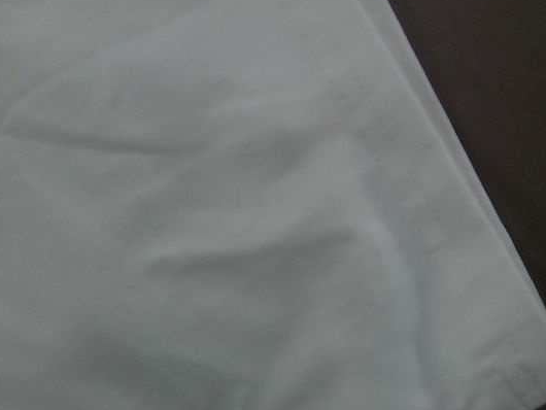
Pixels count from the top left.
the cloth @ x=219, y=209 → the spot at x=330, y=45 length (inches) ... 2.4
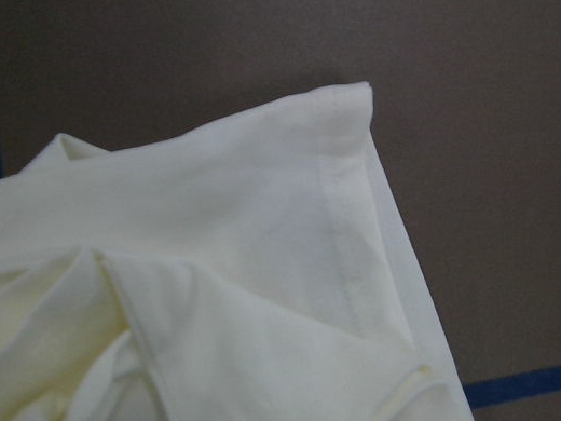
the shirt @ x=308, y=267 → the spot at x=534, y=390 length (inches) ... 4.4
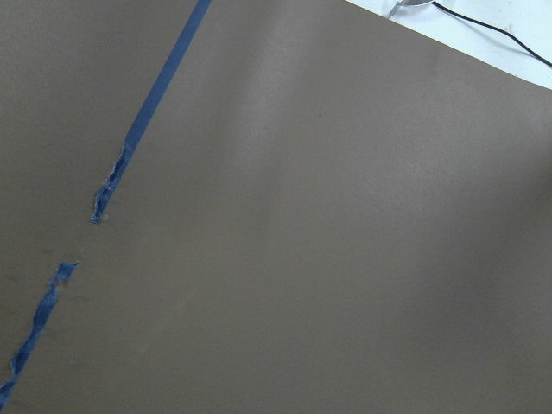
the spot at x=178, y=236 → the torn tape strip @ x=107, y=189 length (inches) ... 2.3
